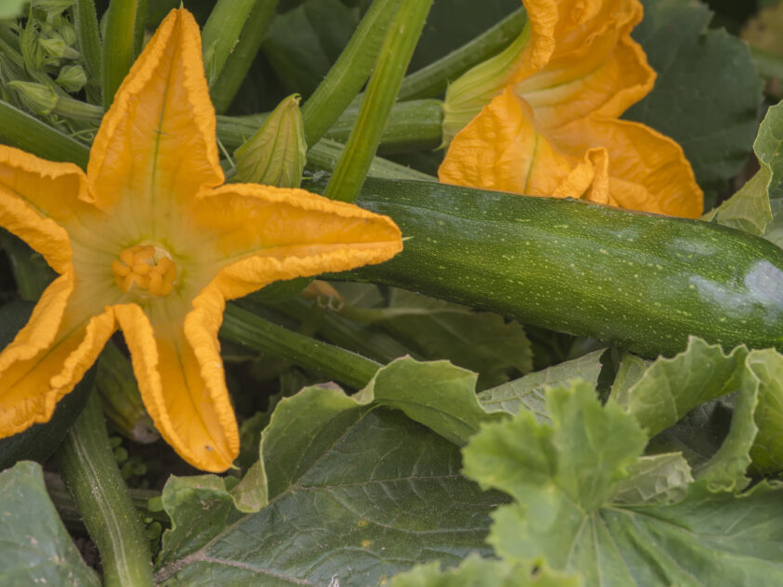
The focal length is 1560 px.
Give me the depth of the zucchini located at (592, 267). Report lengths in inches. That's 22.4 inches.
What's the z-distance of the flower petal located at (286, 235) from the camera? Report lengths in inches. About 20.5 inches from the camera.
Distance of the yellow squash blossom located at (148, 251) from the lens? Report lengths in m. I'd estimate 0.554 meters.
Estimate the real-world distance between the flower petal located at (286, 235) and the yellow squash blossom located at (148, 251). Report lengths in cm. approx 6.1 centimeters
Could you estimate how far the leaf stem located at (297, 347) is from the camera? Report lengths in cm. Approximately 60.0 centimeters.
